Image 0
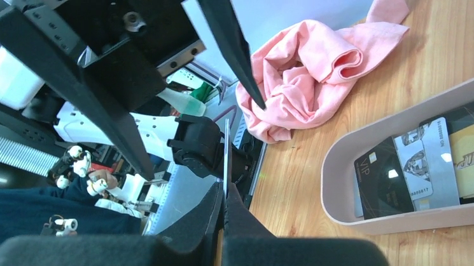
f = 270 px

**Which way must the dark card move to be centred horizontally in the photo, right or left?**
Left

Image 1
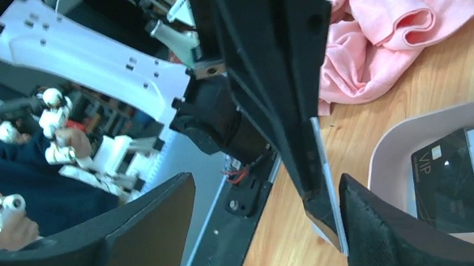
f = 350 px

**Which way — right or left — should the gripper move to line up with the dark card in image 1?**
Right

